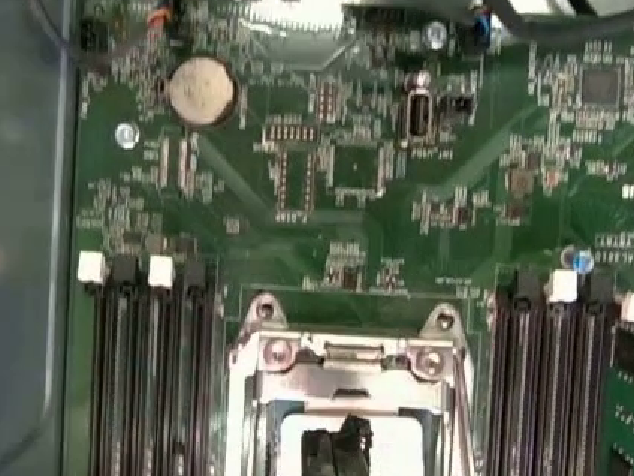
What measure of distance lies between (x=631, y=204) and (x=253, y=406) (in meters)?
0.134

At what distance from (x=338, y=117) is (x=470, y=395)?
0.315 ft

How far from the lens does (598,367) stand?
0.184 meters

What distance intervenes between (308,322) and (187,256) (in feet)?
0.142

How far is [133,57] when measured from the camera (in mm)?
182

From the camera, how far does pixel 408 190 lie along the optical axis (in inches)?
7.32

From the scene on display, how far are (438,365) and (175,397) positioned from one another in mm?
82

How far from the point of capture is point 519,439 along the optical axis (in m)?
0.188

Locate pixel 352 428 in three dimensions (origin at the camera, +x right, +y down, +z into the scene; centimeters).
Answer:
(1.0, 5.4, 17.1)

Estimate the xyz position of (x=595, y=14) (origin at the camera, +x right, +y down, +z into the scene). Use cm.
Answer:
(8.8, -7.1, 18.6)

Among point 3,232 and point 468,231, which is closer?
point 3,232

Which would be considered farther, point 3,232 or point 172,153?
point 172,153

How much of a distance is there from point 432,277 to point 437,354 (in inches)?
0.92

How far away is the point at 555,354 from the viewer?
18.5cm

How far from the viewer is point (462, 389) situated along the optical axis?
0.186 m

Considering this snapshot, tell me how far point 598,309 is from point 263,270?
0.099 m

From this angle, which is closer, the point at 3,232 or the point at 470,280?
the point at 3,232

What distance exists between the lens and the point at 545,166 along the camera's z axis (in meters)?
0.186

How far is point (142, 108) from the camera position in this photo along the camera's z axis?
18.3 centimetres

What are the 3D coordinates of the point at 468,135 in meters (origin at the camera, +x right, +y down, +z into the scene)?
(0.047, -0.032, 0.185)

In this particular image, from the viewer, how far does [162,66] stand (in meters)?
0.182
